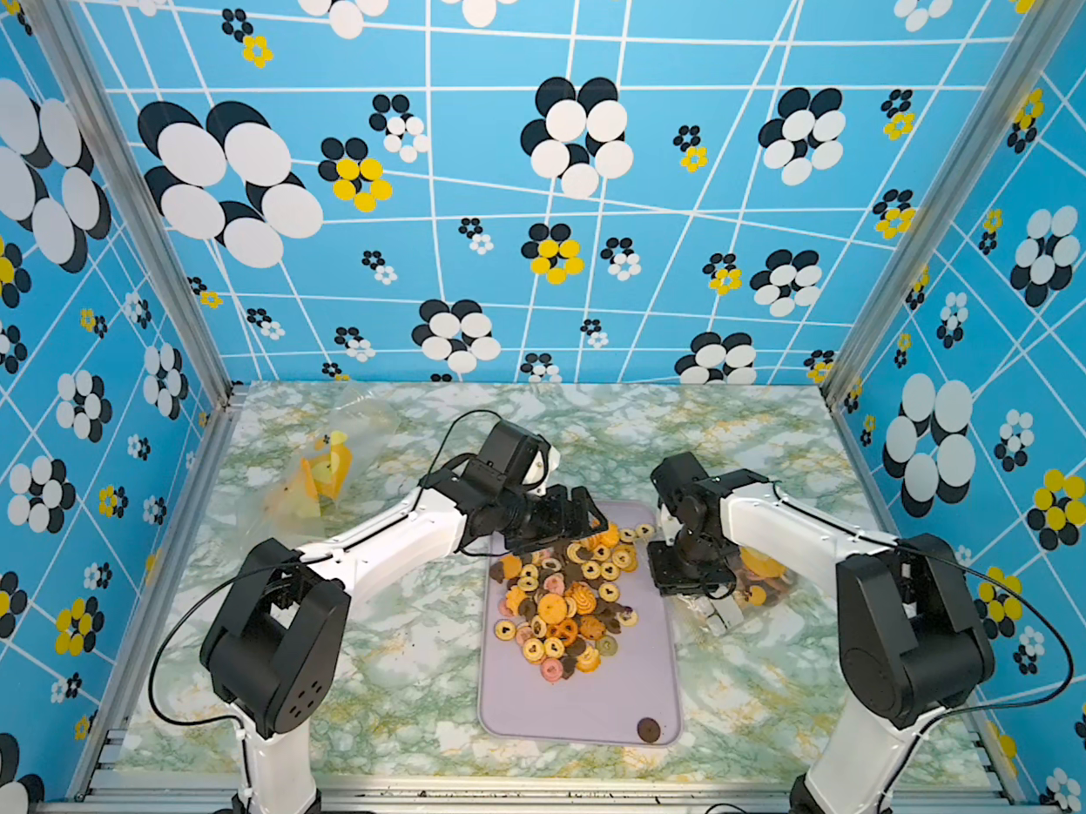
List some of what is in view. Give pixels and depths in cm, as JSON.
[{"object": "far ziploc bag of cookies", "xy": [342, 464], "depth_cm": 102.6}, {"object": "stray brown cookie", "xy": [649, 729], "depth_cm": 83.2}, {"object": "lilac rectangular tray", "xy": [520, 703], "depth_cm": 85.4}]
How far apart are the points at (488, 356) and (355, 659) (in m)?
0.597
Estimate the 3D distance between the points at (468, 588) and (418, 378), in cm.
43.8
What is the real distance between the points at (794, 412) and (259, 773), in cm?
105.6
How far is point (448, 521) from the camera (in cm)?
62.3
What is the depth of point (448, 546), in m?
0.640
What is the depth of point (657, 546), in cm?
87.1
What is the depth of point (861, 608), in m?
0.497
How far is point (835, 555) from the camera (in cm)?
54.0
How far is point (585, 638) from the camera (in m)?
0.904
